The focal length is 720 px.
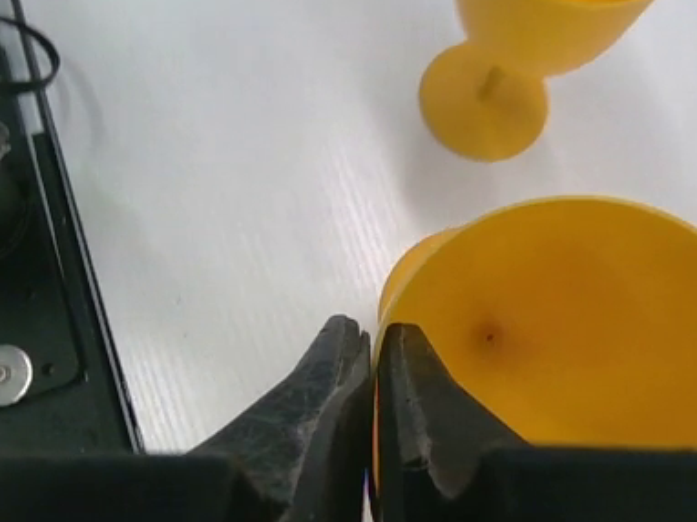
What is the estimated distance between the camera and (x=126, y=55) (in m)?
0.408

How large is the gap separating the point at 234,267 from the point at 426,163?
12.0cm

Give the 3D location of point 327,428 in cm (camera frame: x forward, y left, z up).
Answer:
(8.7, 0.2, -2.0)

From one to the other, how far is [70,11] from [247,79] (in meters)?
0.109

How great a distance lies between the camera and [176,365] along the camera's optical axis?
371 mm

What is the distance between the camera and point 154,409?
1.203 feet

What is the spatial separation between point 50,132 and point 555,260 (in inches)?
12.87

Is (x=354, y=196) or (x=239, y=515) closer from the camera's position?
(x=239, y=515)

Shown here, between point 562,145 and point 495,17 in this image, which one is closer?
point 495,17

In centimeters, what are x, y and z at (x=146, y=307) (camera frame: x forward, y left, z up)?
(37.7, 10.4, -2.4)

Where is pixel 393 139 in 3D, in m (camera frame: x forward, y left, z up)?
(0.402, -0.026, 0.069)

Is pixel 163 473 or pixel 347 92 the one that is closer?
pixel 163 473

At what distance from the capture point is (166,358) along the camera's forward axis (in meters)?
0.372

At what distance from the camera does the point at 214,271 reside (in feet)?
1.255

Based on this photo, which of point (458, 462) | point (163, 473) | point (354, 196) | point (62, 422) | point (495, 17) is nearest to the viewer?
point (163, 473)

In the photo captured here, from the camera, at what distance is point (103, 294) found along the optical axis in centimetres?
37.7

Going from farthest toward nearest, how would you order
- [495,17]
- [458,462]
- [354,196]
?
[354,196], [495,17], [458,462]

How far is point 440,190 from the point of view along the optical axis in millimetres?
397

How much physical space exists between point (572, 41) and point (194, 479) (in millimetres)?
265

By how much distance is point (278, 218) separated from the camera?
1.280 ft

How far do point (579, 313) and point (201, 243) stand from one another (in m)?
0.262

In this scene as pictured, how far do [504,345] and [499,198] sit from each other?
0.235m

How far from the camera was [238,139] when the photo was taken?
0.399 metres
